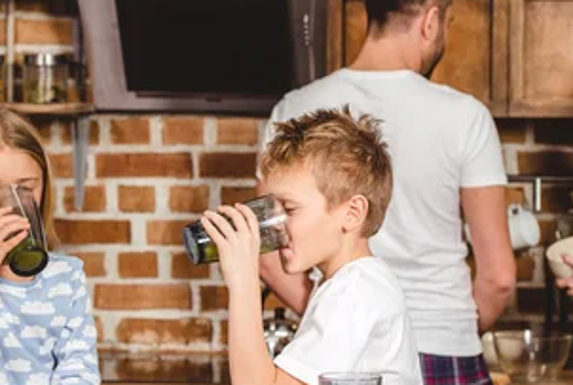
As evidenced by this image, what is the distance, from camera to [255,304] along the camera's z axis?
2044mm

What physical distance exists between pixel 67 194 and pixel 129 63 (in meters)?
0.39

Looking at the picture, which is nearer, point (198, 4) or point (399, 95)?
point (399, 95)

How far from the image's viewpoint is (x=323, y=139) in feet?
7.32

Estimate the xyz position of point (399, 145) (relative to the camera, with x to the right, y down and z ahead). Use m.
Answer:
(0.21, -0.09, 3.06)

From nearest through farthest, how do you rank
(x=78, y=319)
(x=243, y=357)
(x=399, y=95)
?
(x=243, y=357) < (x=78, y=319) < (x=399, y=95)

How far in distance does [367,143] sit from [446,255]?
2.76 feet

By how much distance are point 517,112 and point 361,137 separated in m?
1.36

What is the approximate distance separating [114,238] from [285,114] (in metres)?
0.91

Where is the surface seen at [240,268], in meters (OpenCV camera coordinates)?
(-0.06, 0.10, 2.03)

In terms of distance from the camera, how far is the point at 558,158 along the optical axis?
381 cm

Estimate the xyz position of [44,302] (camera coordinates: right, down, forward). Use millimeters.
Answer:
(-384, 175, 2553)

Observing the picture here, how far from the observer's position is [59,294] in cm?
256

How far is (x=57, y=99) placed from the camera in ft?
12.4

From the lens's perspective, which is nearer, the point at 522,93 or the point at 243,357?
the point at 243,357

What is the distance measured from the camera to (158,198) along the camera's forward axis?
3923mm

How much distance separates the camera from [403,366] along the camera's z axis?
7.18 feet

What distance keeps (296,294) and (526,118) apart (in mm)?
903

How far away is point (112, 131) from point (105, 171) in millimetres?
100

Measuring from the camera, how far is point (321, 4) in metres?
3.66

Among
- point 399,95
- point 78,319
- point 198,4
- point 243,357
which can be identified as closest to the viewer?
point 243,357

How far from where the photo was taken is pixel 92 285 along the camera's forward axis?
3.94m

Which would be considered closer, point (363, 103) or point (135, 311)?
point (363, 103)
